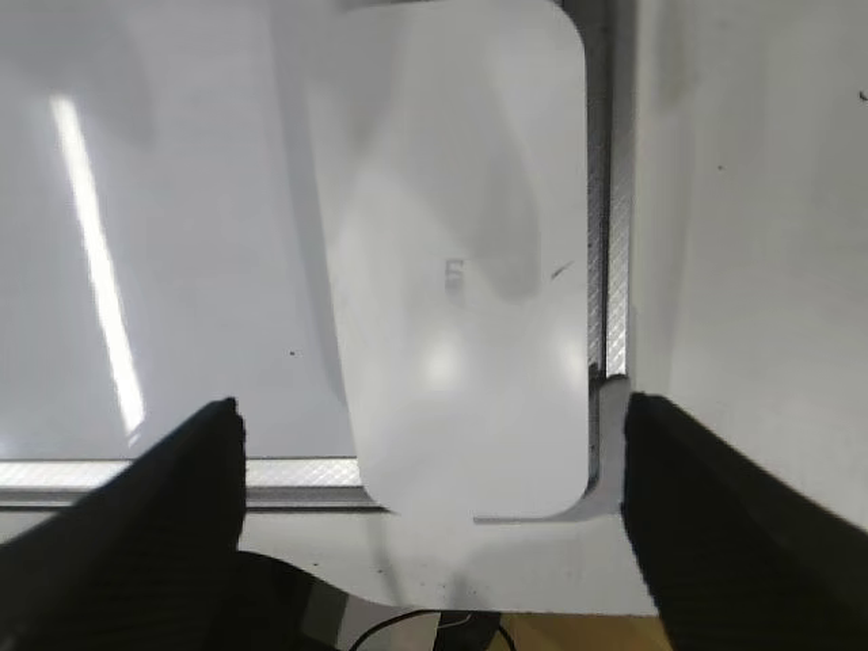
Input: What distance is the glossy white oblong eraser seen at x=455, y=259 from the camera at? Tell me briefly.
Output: Somewhere near 16.0 centimeters.
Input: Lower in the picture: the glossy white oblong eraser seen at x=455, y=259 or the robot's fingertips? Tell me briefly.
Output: In the picture, the robot's fingertips appear lower than the glossy white oblong eraser seen at x=455, y=259.
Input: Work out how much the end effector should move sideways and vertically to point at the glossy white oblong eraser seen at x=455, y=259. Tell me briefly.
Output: Just 0.7 centimeters to the right and 1.6 centimeters up.
